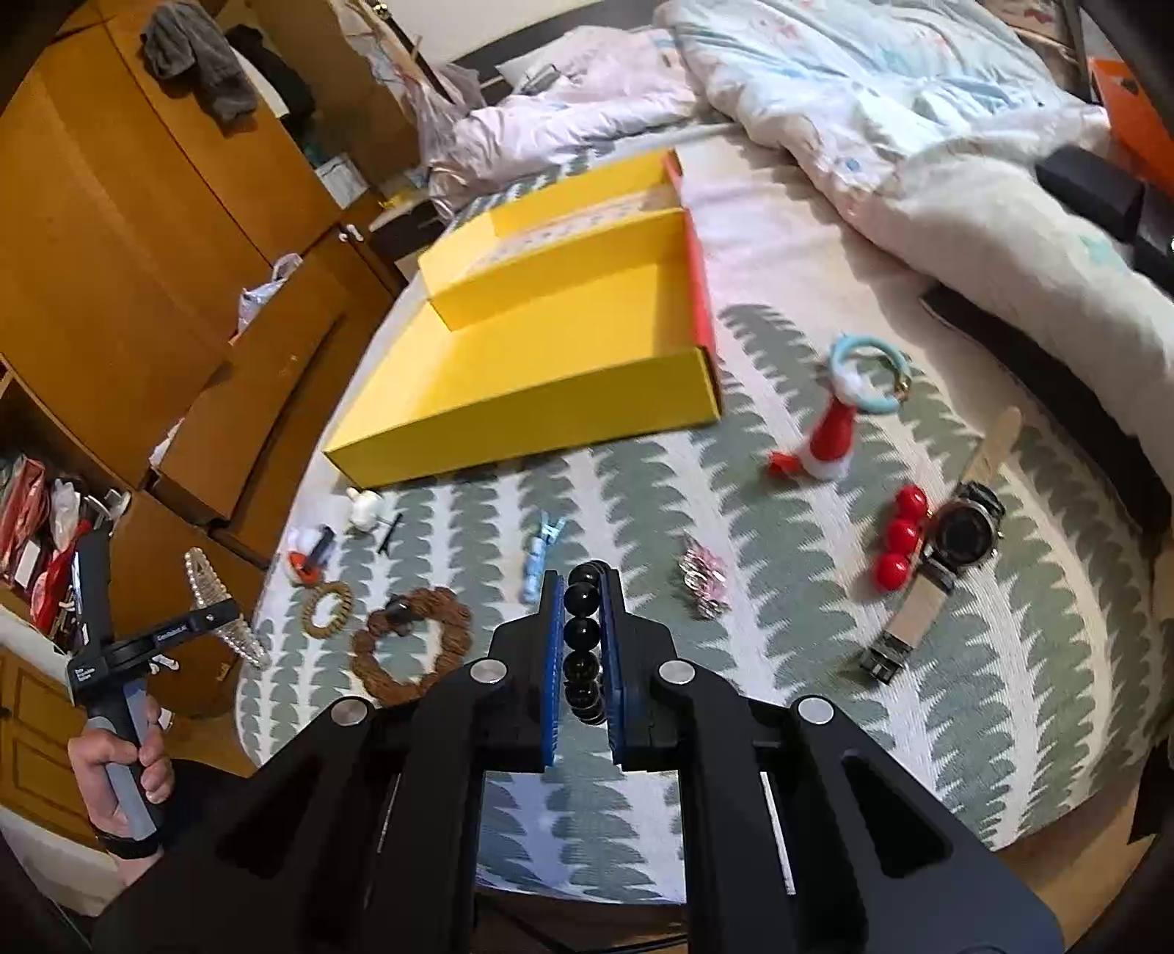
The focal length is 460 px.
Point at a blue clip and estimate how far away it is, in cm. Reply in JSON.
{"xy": [548, 531], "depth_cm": 28.0}
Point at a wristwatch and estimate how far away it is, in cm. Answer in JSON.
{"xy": [963, 528], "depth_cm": 15.4}
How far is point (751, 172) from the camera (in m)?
0.466
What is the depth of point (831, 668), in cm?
17.5
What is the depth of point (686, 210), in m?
0.377
